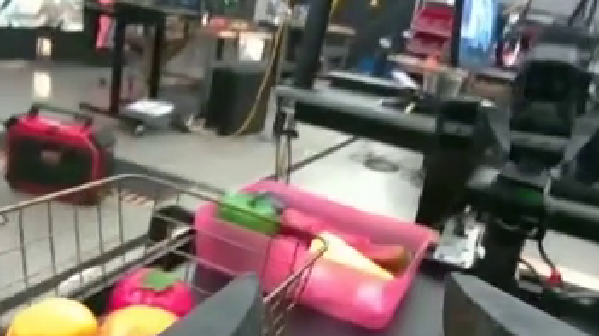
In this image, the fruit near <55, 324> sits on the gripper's left.
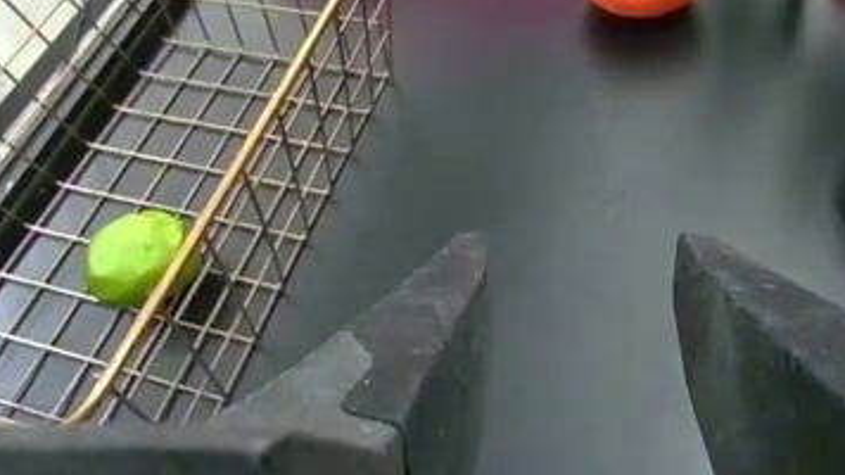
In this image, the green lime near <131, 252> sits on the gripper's left.
